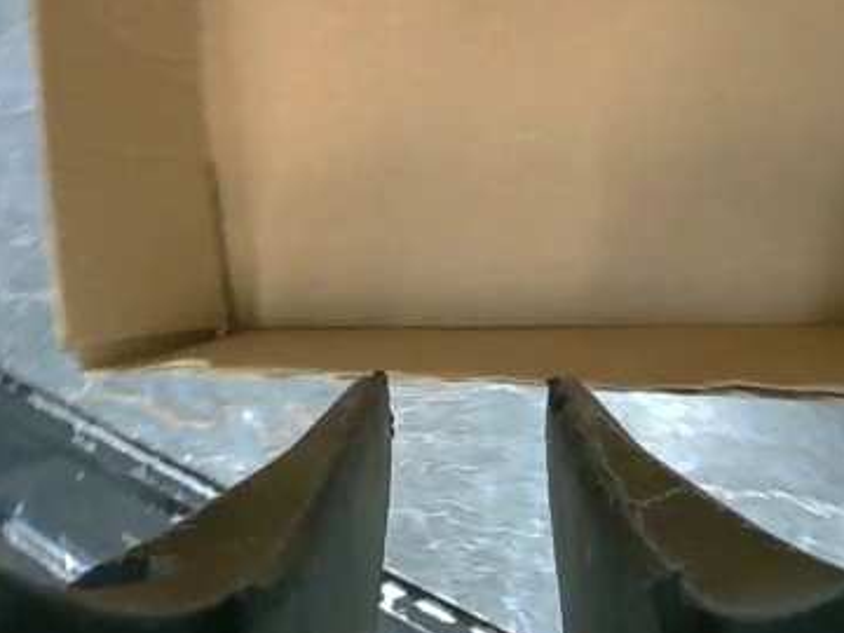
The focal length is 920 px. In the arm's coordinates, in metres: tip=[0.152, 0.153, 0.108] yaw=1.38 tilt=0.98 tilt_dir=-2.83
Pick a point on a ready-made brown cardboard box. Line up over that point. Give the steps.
Ready-made brown cardboard box: pixel (622, 59)
Going straight down, the gripper lands at: (662, 347)
Error right in the image ~ -0.020 m
Error up in the image ~ 0.071 m
Image right, in the arm's axes = (cos(yaw), sin(yaw)) = (cos(1.38), sin(1.38)) = (0.190, 0.982)
Image up, in the arm's axes = (-sin(yaw), cos(yaw)) = (-0.982, 0.190)
Move = error right * image right + error up * image up = -0.020 * (0.190, 0.982) + 0.071 * (-0.982, 0.190) = (-0.074, -0.006) m
Target = tip + move = (0.152, 0.153) + (-0.074, -0.006) = (0.078, 0.147) m
Length of the move = sqrt((-0.074)**2 + (-0.006)**2) = 0.074 m
Lined up before moving (within 0.02 m)? 0.074 >= 0.02, so no
